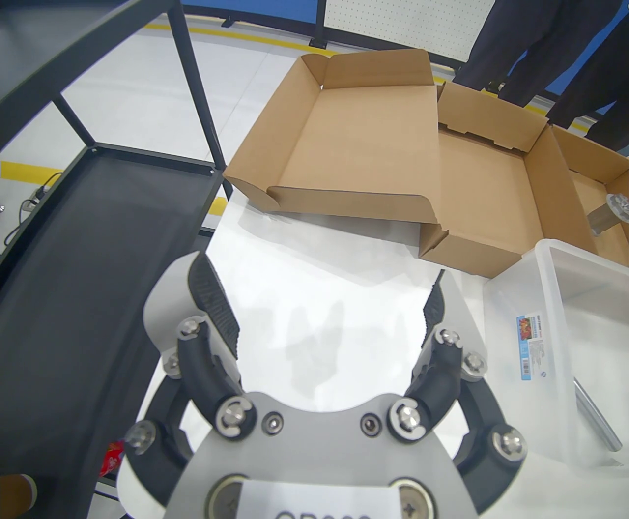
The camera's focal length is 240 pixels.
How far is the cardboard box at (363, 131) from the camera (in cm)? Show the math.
True span ≈ 24.5 cm
Opposite edges: (254, 124), (437, 137)
Span in pixels = √((437 - 254)² + (137 - 124)²) = 183 px
Distance = focal length · true span / span in pixels = 240 · 24.5 / 183 = 32.1 cm
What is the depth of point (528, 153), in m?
0.407
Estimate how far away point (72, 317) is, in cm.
39.8
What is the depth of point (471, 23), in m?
1.257
